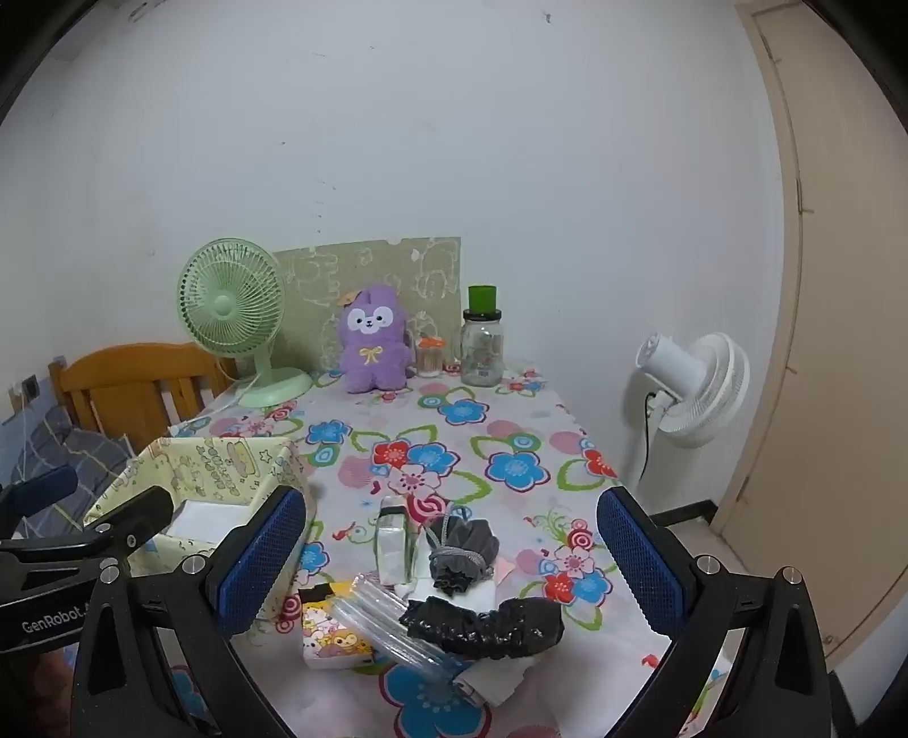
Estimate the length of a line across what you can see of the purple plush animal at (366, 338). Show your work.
True size ≈ 12.5 cm
Edges: (340, 340), (403, 336)
Size in the image = √((403 - 340)² + (340 - 336)²) = 63 px
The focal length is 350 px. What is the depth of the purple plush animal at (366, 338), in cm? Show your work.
Distance from the camera = focal length × true size / size in the image = 350 × 12.5 / 63 = 69.4 cm
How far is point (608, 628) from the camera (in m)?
0.214
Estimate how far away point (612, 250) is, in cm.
71.7
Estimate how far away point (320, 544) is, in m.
0.313
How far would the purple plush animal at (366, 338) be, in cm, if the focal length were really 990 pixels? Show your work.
Distance from the camera = focal length × true size / size in the image = 990 × 12.5 / 63 = 196.4 cm
